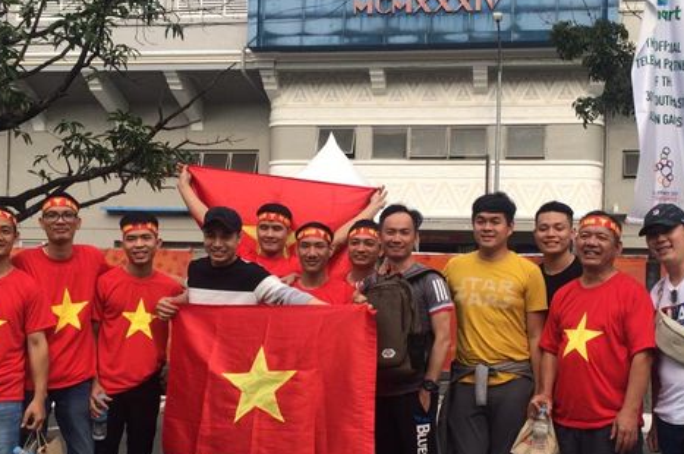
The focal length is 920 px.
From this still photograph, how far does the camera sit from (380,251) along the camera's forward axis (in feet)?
18.0

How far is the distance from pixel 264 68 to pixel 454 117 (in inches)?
203

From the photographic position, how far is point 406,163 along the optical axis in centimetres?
2433

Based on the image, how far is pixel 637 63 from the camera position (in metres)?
9.96

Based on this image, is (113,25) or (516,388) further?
(113,25)

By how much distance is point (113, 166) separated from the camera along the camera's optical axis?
10.7m

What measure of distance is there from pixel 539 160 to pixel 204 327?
1932cm

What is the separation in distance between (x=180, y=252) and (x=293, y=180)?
8651 millimetres

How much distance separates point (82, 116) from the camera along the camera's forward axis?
26.2 m

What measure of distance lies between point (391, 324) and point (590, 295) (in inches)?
40.4

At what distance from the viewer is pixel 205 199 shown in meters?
7.40

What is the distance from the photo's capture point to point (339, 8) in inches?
950

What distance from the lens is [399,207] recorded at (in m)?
5.23

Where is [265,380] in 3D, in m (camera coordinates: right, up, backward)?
(-0.42, -0.84, -5.02)

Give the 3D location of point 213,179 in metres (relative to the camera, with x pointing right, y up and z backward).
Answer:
(-1.04, 0.38, -7.51)

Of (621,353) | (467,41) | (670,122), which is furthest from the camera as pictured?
(467,41)

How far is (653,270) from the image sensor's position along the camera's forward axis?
1315 centimetres

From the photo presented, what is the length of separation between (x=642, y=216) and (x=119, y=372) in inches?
243

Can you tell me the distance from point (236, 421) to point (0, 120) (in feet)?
22.2

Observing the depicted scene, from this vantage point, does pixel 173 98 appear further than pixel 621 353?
Yes

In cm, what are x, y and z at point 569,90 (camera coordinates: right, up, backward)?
(577, 348, -2342)

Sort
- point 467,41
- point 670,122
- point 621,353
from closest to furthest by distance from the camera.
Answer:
point 621,353
point 670,122
point 467,41
